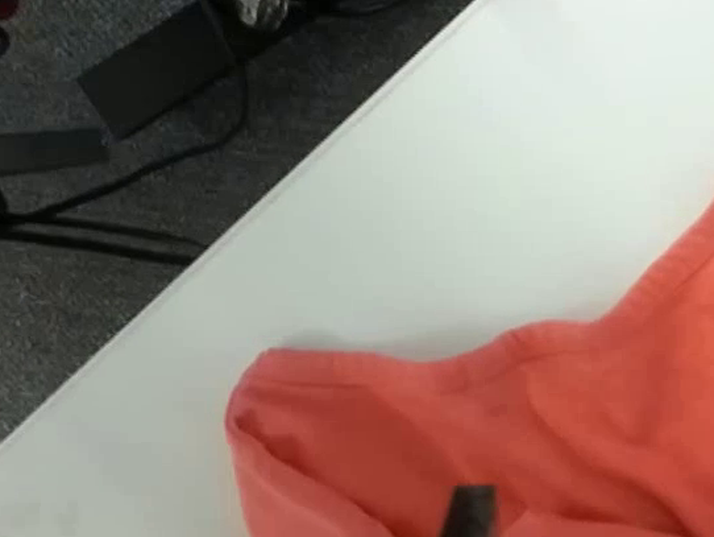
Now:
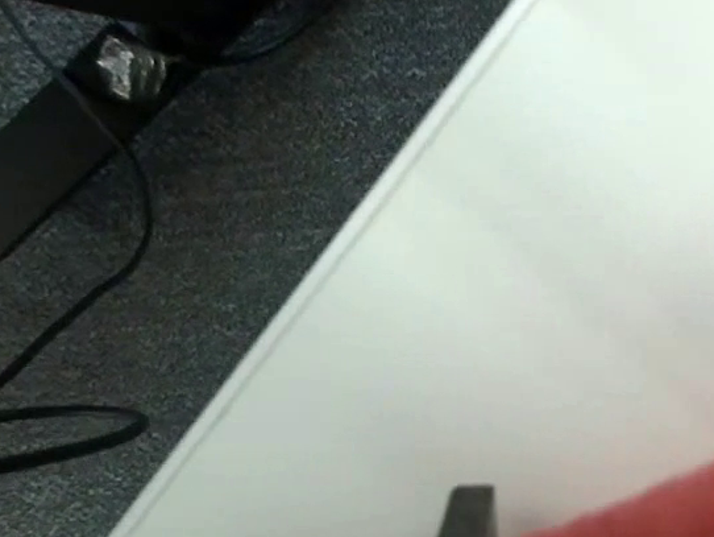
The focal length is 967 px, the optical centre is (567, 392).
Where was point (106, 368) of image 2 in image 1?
[186, 249]
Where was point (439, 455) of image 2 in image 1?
[384, 253]
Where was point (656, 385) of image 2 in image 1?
[515, 238]
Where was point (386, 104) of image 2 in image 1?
hidden
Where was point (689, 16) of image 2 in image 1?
[561, 29]
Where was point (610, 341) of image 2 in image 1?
[493, 205]
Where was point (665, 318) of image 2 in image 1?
[526, 199]
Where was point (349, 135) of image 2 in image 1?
hidden
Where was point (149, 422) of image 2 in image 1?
hidden
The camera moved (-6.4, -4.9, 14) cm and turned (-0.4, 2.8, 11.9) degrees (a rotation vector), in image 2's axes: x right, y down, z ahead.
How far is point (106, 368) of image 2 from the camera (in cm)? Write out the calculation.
Same point in image 1: (186, 249)
Lens distortion: small
Without the rotation = (186, 249) rotated by (0.4, -2.8, -11.9) degrees = (108, 327)
Parallax in y = 327 − 368 = -41 px
Pixels from centre = 327 − 392 = -65 px
Depth = (focal length × move down − pixels from centre × move ahead) ÷ parallax = (967 × (-4.9) − (-65) × 14) ÷ (-41) = (-4738.3 − (-910)) ÷ (-41) = -3828.3 ÷ (-41) = 93.4 cm
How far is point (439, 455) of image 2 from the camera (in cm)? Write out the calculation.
Same point in image 1: (384, 253)
Lens distortion: small
Without the rotation = (384, 253) rotated by (0.4, -2.8, -11.9) degrees = (309, 291)
Parallax in y = 291 − 455 = -164 px
Pixels from centre = 291 − 392 = -101 px
Depth = (focal length × move down − pixels from centre × move ahead) ÷ parallax = (967 × (-4.9) − (-101) × 14) ÷ (-164) = (-4738.3 − (-1414)) ÷ (-164) = -3324.3 ÷ (-164) = 20.3 cm
